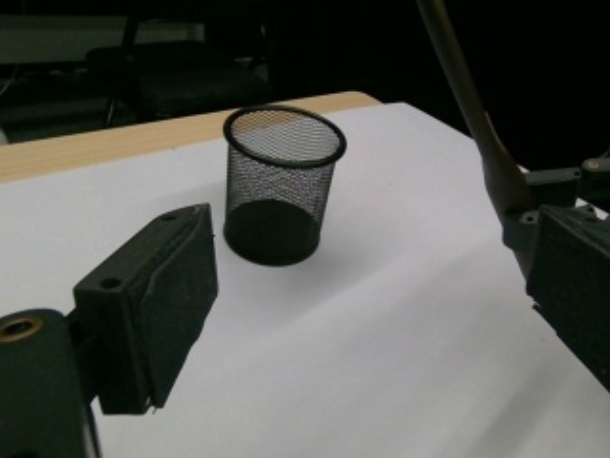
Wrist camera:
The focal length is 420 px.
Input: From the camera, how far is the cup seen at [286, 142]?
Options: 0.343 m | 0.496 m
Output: 0.343 m
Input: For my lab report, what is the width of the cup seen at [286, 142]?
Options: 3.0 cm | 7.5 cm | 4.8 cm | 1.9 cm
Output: 7.5 cm
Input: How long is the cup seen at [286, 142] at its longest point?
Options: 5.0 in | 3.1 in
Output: 5.0 in
